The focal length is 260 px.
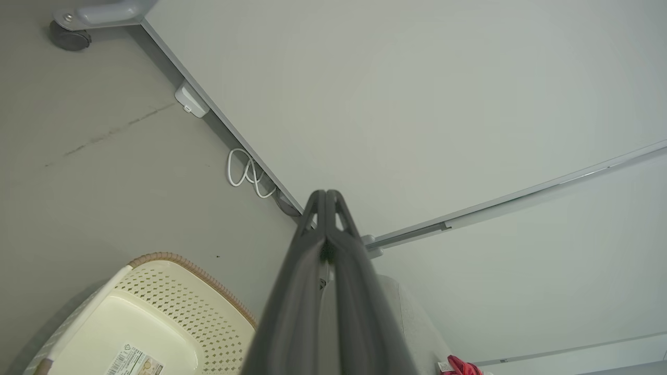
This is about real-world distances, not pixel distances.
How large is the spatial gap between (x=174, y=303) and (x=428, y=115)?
698 mm

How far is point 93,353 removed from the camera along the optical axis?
34.9 cm

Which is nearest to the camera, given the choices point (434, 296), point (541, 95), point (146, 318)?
point (146, 318)

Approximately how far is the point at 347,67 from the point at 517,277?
103.2 centimetres

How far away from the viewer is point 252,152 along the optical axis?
79.3 cm

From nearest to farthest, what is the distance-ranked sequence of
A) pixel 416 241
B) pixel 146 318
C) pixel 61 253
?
1. pixel 61 253
2. pixel 146 318
3. pixel 416 241

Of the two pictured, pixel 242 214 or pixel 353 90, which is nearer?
pixel 353 90

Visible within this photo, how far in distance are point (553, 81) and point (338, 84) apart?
0.521 metres

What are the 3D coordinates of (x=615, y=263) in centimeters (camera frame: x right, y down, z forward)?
(104.6, 31.1, 88.3)

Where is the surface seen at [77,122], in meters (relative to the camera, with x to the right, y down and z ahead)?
(-0.484, -0.109, 0.460)

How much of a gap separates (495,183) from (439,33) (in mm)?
473

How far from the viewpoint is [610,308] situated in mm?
1032

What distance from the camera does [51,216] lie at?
380 millimetres

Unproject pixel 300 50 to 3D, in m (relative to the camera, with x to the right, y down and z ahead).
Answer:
(-0.078, -0.314, 0.612)

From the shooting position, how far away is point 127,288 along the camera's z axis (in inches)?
15.88

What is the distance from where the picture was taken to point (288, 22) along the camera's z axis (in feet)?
1.908

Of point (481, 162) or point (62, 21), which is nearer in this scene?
point (62, 21)

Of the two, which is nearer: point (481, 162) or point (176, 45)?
point (176, 45)

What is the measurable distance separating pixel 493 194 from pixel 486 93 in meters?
0.332

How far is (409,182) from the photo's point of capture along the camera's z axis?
79.7cm

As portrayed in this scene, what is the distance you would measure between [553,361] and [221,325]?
1.664 m

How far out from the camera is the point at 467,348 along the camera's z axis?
1351 millimetres

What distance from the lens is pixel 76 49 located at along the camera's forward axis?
49.5 cm
